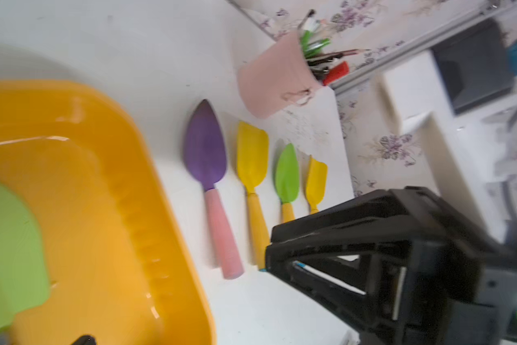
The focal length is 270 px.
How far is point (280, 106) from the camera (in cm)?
45.1
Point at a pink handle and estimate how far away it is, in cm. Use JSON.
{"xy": [223, 238], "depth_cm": 32.5}
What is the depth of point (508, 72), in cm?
11.1
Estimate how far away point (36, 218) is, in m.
0.213
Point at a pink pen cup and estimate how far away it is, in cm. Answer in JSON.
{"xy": [277, 81], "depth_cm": 41.4}
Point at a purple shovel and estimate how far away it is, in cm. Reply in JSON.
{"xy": [204, 143], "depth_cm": 35.8}
